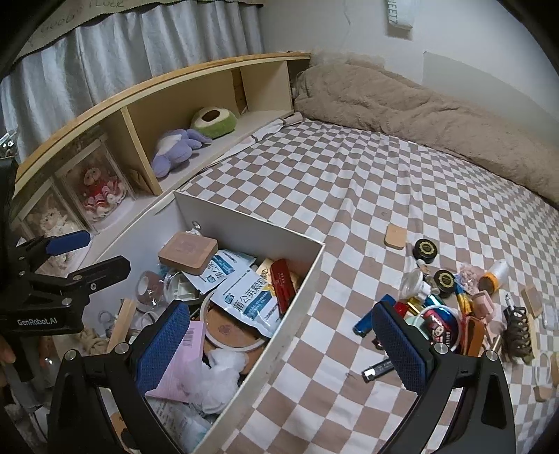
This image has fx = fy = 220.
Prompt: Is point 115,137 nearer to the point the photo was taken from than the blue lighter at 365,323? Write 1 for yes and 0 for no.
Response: 0

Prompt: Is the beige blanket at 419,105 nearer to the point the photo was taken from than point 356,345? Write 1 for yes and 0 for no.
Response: 0

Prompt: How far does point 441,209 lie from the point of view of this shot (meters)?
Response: 0.409 m.

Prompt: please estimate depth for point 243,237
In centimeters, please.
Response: 30.1 cm.

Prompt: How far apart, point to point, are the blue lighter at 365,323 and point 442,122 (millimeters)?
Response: 815 mm.

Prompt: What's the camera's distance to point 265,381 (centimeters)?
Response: 21.2 cm.

